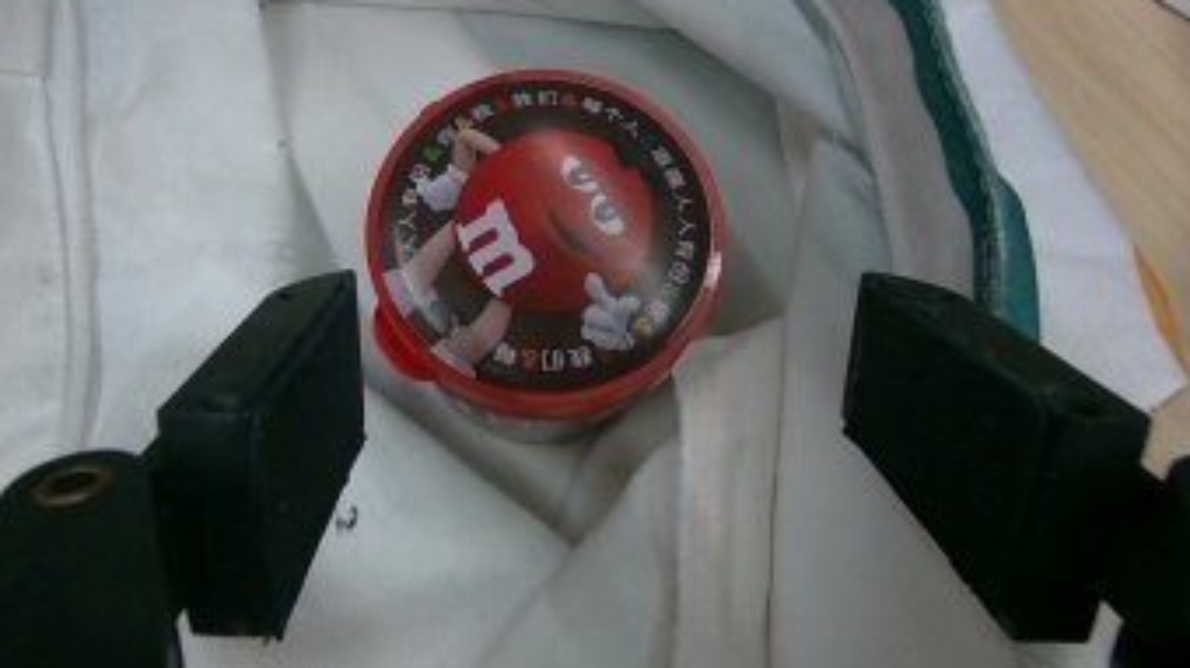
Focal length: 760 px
Prompt: Measured side to side, is the red lid at <547, 222> larger than 0.14 meters? (yes/no)
Response: no

Prompt: What's the distance to the red lid at <547, 222> from the camera position? Give it in meters. Leave out the unit.
Response: 0.133

